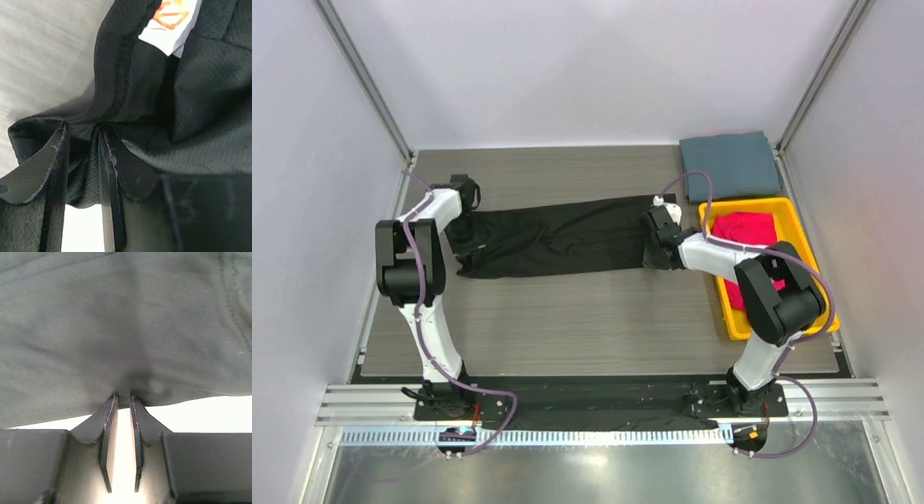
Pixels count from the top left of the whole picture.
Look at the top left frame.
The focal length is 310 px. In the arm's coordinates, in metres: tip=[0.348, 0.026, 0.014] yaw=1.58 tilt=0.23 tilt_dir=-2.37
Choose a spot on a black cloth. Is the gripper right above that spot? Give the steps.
Black cloth: at (249, 61)
Going straight down, the gripper lands at: (86, 129)
Offset right in the picture: about 0.062 m
Offset up in the picture: about 0.046 m
Picture right, in the arm's axes = (cos(yaw), sin(yaw)) = (cos(1.58), sin(1.58)) = (-0.009, 1.000)
Picture up, in the arm's axes = (-sin(yaw), cos(yaw)) = (-1.000, -0.009)
Move = offset right * picture right + offset up * picture up = 0.062 * (-0.009, 1.000) + 0.046 * (-1.000, -0.009) = (-0.047, 0.062) m
New position = tip + move = (0.348, 0.026) + (-0.047, 0.062) = (0.301, 0.088) m
Length of the move = sqrt((-0.047)^2 + 0.062^2) = 0.078 m
Lined up (within 0.02 m)? 0.078 >= 0.02, so no
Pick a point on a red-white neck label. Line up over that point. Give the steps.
Red-white neck label: at (176, 12)
Going straight down, the gripper lands at: (86, 129)
Offset right in the picture: about 0.033 m
Offset up in the picture: about 0.063 m
Picture right, in the arm's axes = (cos(yaw), sin(yaw)) = (cos(1.58), sin(1.58)) = (-0.009, 1.000)
Picture up, in the arm's axes = (-sin(yaw), cos(yaw)) = (-1.000, -0.009)
Move = offset right * picture right + offset up * picture up = 0.033 * (-0.009, 1.000) + 0.063 * (-1.000, -0.009) = (-0.063, 0.032) m
New position = tip + move = (0.348, 0.026) + (-0.063, 0.032) = (0.285, 0.058) m
Length of the move = sqrt((-0.063)^2 + 0.032^2) = 0.071 m
Lined up before the move (within 0.02 m)? 0.071 >= 0.02, so no
